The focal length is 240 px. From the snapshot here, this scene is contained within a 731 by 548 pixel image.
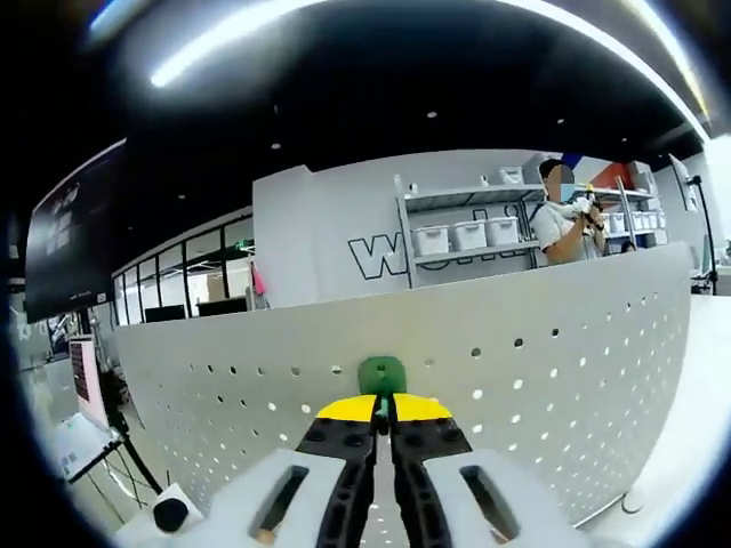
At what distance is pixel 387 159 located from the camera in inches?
102.65

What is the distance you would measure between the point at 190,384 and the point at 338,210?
266.1cm

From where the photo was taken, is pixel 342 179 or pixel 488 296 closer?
pixel 488 296

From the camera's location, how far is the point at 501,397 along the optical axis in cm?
11.6

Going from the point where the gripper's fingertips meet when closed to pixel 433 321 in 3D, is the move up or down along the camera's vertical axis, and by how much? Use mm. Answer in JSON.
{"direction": "up", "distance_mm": 35}

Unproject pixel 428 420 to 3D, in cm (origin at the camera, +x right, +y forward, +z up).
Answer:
(1.9, 8.1, -5.4)

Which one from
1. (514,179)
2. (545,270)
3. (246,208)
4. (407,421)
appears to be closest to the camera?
(407,421)

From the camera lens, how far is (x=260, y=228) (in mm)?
2542

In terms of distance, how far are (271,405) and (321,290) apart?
252.2 cm

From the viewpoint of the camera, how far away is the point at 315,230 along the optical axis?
8.525 ft

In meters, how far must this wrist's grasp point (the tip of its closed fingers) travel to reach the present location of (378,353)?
0.022

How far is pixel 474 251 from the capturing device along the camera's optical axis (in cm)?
198.5

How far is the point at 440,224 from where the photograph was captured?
2.529 metres

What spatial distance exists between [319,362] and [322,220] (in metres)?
2.685

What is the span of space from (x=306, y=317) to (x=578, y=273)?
0.531 ft

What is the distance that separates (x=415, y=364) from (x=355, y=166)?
9.518ft

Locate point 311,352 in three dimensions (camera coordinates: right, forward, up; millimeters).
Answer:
(-38, 127, -40)

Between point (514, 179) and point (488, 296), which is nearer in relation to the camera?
point (488, 296)

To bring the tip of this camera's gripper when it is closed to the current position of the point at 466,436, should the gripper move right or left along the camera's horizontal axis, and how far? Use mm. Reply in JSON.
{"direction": "right", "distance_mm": 42}

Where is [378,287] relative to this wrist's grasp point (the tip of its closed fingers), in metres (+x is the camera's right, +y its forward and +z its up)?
(-0.026, 2.462, -0.013)

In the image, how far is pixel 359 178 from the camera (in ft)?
8.633

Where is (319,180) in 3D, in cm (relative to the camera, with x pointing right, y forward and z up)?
(-72.9, 266.3, 119.8)

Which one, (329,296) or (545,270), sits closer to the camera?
(545,270)

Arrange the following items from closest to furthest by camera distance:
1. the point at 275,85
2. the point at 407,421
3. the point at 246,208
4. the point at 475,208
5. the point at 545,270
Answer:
the point at 407,421, the point at 545,270, the point at 275,85, the point at 475,208, the point at 246,208

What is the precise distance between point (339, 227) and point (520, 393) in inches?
104.39

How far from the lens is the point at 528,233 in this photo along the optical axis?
2477 millimetres

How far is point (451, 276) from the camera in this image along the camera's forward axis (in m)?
2.419
